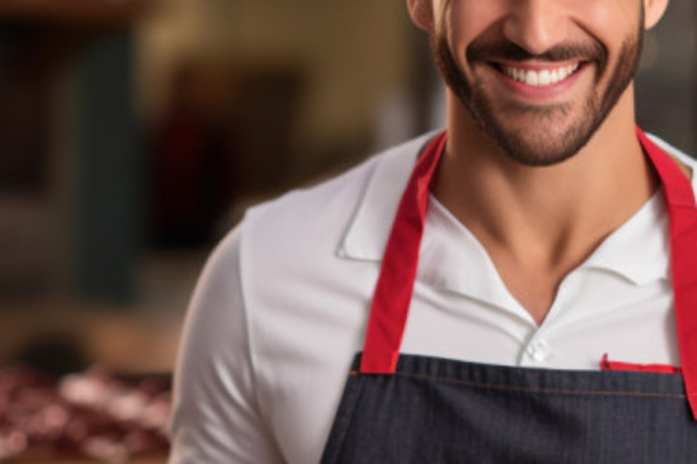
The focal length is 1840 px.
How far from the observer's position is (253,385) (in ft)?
6.06

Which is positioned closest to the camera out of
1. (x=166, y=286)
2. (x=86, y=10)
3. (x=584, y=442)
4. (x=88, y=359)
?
(x=584, y=442)

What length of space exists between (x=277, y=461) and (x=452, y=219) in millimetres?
305

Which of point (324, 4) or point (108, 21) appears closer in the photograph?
point (108, 21)

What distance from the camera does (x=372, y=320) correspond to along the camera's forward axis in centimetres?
181

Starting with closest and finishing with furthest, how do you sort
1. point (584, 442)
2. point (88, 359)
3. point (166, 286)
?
point (584, 442)
point (88, 359)
point (166, 286)

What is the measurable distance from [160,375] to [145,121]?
20.2 ft

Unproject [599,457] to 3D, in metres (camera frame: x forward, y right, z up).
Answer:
(1.73, 0.23, -0.21)

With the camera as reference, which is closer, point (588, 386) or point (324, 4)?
point (588, 386)

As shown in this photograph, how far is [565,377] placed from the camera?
174 cm

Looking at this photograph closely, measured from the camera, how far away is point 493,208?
1.82 metres

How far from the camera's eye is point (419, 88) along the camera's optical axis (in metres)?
5.40

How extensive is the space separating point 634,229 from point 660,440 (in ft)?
0.69

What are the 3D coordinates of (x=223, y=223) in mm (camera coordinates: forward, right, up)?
(9668, -656, 44)

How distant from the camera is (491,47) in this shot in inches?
64.9

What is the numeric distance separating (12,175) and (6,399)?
9.45ft

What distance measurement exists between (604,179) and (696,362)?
0.65 feet

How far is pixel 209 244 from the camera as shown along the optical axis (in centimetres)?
954

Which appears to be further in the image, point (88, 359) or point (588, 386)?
point (88, 359)

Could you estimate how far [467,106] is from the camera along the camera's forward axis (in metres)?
1.69

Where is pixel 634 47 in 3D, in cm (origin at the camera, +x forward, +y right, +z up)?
(169, 26, 17)

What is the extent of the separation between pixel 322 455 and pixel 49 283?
4815 mm

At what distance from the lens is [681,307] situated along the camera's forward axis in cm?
177
